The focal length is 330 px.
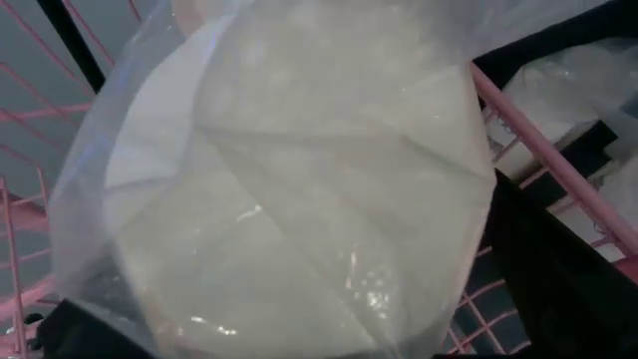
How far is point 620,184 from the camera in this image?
236mm

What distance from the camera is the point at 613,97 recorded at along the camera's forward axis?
0.294m

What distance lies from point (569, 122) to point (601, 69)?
0.259 feet

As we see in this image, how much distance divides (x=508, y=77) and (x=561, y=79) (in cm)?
4.6

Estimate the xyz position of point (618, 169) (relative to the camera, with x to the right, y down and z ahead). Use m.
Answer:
(0.221, -0.011, 0.242)

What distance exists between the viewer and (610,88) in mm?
297

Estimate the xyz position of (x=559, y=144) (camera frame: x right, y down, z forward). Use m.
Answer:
(0.211, -0.035, 0.287)

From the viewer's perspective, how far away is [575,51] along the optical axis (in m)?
0.306

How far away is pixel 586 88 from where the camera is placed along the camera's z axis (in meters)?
0.288

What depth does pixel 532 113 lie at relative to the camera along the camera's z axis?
0.888ft

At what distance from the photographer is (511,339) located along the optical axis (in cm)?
34.9

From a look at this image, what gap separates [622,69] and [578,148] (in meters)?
0.103

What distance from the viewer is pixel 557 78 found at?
28.0cm
